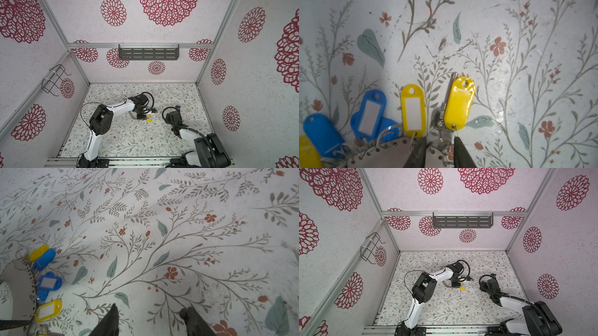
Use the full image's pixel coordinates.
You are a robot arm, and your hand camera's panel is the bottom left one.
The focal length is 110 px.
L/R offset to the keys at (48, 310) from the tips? left: 16.4 cm
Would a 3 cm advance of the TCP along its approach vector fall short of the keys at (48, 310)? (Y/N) Y
